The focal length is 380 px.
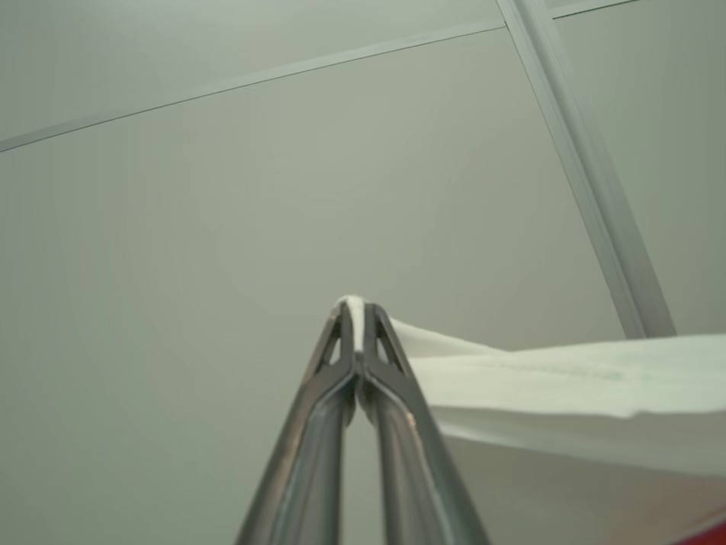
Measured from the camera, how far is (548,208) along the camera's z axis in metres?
0.473

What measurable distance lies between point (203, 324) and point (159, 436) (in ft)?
0.437

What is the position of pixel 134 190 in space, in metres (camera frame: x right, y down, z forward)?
(-0.284, -0.101, 0.458)

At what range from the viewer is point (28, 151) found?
1.501 ft

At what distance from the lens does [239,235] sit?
0.457 meters

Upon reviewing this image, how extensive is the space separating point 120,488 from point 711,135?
0.854 metres

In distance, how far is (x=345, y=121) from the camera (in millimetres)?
478

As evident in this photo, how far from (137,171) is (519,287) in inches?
19.49

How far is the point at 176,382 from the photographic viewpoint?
0.434 m

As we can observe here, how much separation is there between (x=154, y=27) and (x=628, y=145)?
65.6 cm

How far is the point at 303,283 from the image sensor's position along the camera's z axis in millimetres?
455

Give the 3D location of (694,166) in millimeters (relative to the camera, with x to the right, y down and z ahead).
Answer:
(435, -139, 475)

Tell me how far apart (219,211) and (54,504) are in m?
0.378

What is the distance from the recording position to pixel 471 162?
0.476 metres

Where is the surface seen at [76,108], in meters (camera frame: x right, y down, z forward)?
(-0.378, -0.216, 0.475)

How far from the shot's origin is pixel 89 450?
41.8 cm

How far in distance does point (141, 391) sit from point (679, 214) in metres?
0.696

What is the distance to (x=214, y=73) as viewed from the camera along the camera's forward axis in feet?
1.599
